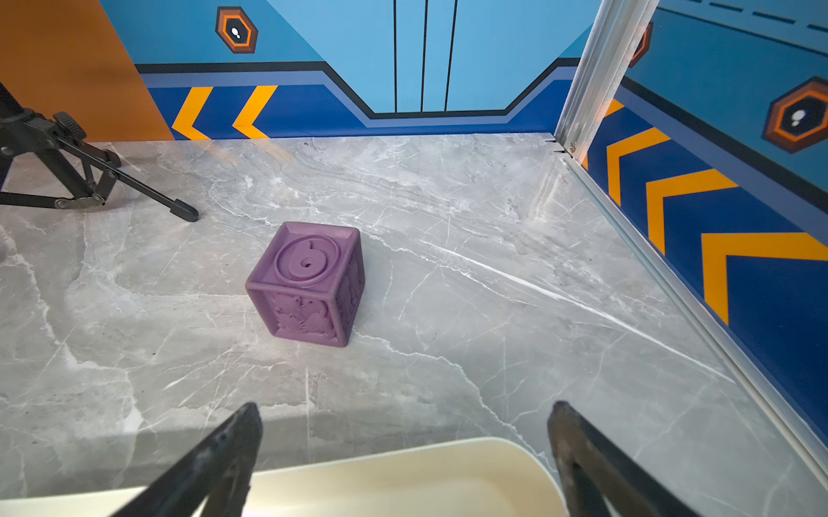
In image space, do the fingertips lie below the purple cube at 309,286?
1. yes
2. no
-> 1
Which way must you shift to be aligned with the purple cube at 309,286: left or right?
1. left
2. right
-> 1
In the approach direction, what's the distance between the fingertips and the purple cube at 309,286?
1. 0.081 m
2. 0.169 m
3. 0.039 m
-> 1
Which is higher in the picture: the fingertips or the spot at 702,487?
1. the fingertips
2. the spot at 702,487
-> 1
